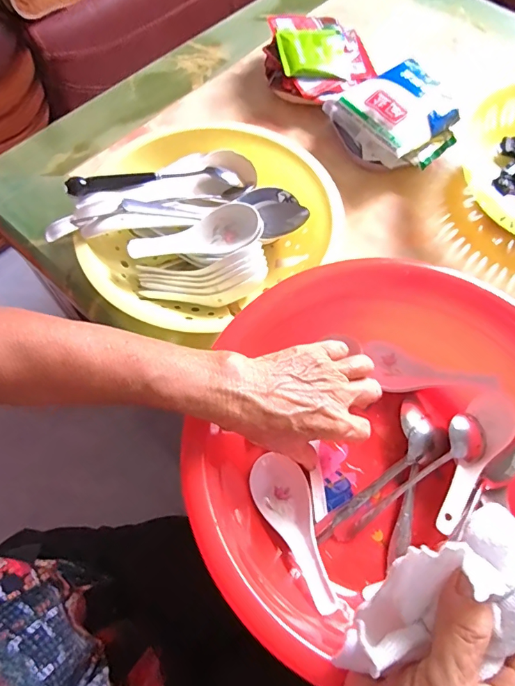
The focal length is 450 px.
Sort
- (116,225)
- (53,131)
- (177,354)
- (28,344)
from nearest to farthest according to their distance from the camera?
(28,344) → (177,354) → (116,225) → (53,131)

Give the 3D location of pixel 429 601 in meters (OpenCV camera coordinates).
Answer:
(0.084, 0.126, 0.219)

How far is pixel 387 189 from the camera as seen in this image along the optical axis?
0.539 metres

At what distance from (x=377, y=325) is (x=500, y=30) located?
60.4 cm

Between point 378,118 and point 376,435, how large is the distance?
357 millimetres

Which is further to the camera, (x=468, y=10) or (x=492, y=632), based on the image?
(x=468, y=10)

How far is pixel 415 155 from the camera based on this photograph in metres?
0.530

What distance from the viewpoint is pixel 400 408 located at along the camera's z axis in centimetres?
40.9

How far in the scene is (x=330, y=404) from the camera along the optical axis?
32.0 centimetres

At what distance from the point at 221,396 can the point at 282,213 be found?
25.8 cm

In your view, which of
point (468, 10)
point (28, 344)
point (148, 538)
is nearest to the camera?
point (28, 344)

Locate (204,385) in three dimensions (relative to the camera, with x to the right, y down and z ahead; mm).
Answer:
(-34, 27, 289)

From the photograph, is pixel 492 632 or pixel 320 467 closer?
pixel 492 632

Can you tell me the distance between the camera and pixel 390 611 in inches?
8.74

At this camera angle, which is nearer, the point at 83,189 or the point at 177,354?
the point at 177,354

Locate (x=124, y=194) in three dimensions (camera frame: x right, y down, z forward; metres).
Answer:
(-0.129, -0.144, 0.438)

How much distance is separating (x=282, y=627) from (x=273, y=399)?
139 mm

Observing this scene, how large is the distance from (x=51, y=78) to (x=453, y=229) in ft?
2.643

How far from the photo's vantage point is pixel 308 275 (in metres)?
0.377

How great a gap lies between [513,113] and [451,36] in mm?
209

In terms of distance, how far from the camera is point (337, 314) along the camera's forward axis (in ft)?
1.310

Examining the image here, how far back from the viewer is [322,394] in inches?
12.53

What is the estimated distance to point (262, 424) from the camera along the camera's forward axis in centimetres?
30.0
